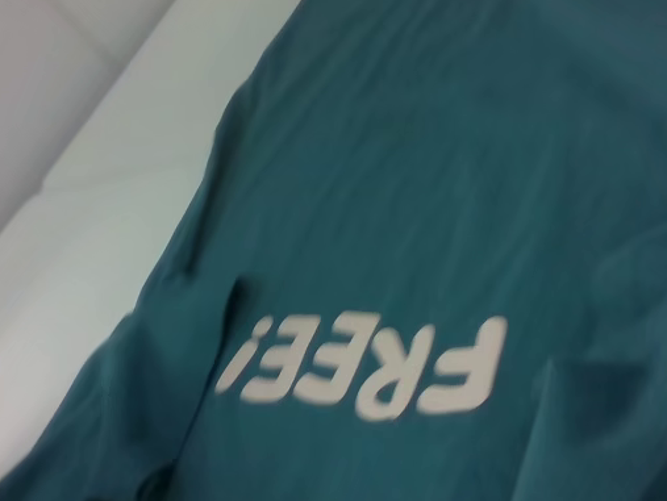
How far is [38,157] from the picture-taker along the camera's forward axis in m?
0.969

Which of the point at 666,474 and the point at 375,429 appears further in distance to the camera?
the point at 375,429

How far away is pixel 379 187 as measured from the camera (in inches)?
18.86

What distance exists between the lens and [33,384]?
0.599 meters

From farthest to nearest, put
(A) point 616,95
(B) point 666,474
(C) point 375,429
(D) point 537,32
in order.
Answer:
(D) point 537,32, (A) point 616,95, (C) point 375,429, (B) point 666,474

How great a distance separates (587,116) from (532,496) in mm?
206

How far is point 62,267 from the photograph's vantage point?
28.20 inches

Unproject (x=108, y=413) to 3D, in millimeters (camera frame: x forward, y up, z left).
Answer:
(446, -92, 127)

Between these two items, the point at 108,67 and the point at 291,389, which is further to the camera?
the point at 108,67

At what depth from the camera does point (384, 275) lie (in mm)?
420

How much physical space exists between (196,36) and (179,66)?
0.177 ft

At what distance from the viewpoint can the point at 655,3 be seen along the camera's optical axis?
1.427 ft

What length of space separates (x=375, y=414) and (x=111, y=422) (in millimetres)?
165

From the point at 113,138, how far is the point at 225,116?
0.846 ft

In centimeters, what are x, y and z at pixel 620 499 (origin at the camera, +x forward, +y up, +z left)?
(26.2, -8.1, -9.3)

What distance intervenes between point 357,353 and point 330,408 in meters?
0.031

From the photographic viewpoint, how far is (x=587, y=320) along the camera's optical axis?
317mm

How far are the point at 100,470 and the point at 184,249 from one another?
0.642ft

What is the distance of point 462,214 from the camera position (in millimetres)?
414

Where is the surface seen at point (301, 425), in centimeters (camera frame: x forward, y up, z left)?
(38.3, -8.5, 1.5)

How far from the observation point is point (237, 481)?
38.2 centimetres

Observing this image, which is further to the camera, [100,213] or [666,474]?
[100,213]

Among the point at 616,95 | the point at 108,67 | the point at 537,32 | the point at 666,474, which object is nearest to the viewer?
the point at 666,474
